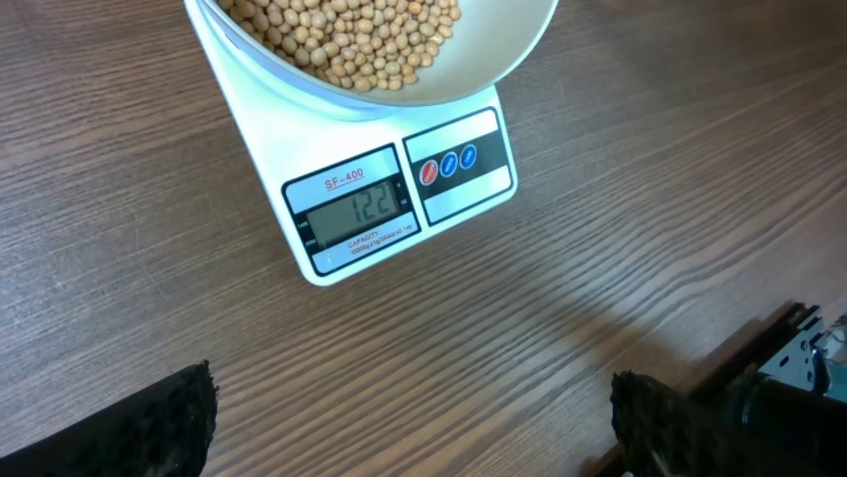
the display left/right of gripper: left
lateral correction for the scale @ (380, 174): left
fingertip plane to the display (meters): 0.150
